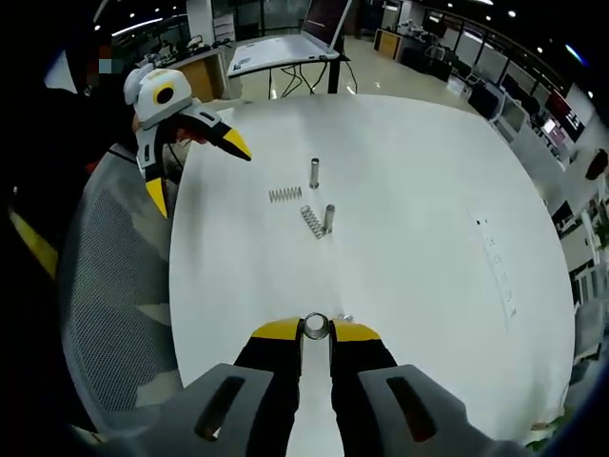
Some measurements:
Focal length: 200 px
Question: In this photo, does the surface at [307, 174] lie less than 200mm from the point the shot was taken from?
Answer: no

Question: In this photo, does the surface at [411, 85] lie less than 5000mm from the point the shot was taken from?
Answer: yes

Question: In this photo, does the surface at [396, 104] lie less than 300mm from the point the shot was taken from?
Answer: no

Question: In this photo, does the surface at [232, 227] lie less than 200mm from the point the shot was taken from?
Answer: no

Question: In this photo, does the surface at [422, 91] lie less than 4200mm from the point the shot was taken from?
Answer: yes

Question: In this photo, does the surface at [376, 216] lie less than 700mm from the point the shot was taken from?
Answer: yes

